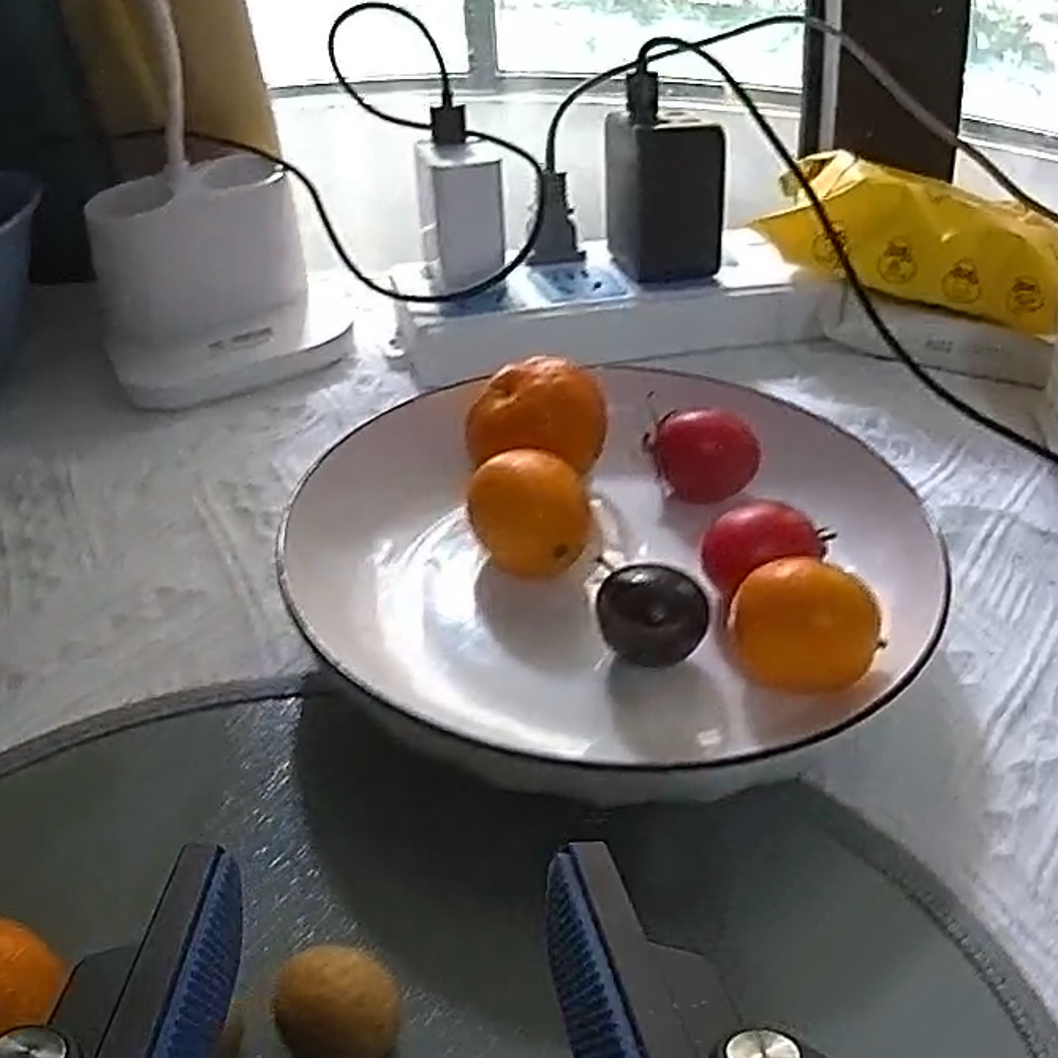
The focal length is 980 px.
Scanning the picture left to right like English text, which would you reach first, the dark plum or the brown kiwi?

The brown kiwi.

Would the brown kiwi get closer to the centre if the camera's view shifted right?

No.

